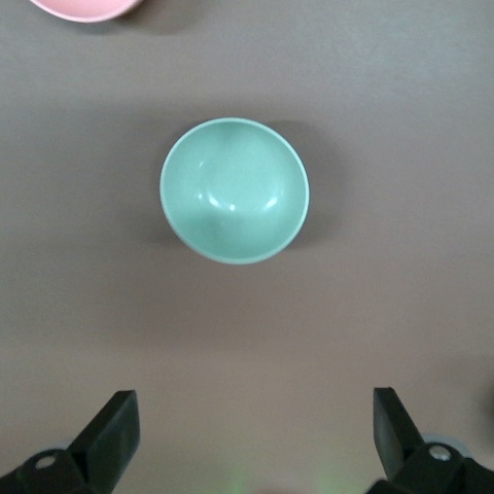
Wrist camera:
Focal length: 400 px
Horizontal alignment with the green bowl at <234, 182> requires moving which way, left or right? left
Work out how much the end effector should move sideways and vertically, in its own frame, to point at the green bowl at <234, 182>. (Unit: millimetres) 36 millimetres to the left, 98 millimetres up
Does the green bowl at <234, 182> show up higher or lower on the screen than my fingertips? higher
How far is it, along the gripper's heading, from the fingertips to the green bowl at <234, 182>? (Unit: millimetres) roughly 247 millimetres
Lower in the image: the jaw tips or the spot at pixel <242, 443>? the spot at pixel <242, 443>
